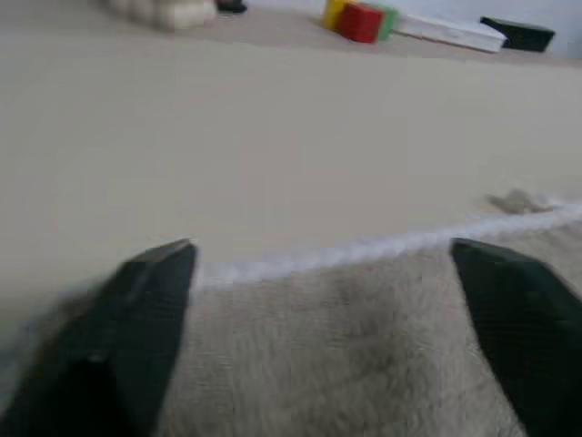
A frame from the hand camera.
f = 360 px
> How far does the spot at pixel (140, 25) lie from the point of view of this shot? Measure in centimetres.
31.9 cm.
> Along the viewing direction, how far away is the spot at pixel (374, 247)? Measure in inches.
5.5 in.
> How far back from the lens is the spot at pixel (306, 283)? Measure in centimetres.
11.9 cm.
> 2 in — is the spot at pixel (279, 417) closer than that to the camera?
No.
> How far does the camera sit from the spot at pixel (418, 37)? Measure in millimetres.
566 mm.
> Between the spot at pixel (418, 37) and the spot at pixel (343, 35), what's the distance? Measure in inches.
7.3 in.
